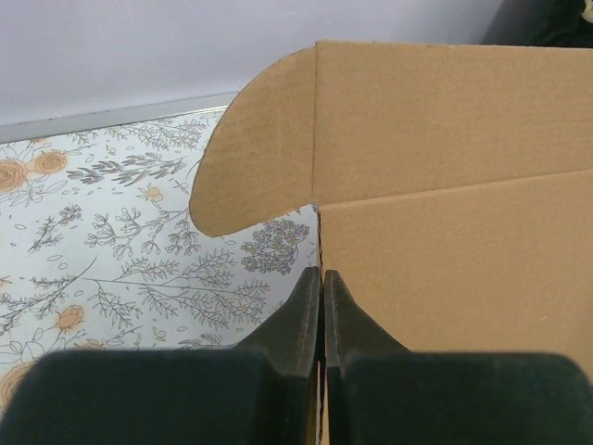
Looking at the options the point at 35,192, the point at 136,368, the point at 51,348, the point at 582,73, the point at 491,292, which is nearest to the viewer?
the point at 136,368

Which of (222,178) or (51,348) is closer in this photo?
(222,178)

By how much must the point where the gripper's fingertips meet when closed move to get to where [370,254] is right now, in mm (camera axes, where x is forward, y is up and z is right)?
(29, 6, 22)

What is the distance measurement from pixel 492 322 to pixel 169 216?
0.977 ft

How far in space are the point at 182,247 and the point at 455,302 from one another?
255mm

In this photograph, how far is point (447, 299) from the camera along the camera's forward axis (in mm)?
210

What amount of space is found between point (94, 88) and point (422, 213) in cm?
40.3

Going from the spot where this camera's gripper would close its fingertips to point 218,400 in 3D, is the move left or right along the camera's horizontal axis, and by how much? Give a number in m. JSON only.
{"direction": "left", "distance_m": 0.017}

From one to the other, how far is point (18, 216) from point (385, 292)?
35.0cm

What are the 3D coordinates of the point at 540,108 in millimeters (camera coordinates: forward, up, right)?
(173, 53, 112)

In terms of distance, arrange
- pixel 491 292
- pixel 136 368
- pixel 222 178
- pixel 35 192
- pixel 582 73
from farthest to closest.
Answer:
pixel 35 192
pixel 491 292
pixel 582 73
pixel 222 178
pixel 136 368

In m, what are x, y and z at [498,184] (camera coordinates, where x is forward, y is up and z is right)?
(0.185, 0.019, 0.098)

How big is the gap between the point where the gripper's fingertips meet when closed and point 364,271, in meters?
0.037

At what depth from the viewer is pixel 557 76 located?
0.552 ft

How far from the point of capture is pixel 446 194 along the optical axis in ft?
0.584

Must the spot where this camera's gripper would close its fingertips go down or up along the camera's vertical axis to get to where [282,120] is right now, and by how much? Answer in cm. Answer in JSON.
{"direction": "up", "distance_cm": 5.5}

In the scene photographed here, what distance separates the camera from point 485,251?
20.5 centimetres

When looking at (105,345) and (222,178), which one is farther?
(105,345)

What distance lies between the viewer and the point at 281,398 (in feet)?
0.157

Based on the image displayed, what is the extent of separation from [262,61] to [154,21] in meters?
0.127

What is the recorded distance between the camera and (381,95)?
0.146 meters

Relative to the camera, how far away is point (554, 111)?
177 mm

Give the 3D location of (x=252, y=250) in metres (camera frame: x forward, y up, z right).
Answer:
(0.386, -0.027, -0.041)

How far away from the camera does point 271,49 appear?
472 mm

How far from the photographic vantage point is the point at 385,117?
150mm

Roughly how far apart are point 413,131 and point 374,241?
50 mm

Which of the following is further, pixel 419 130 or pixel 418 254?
pixel 418 254
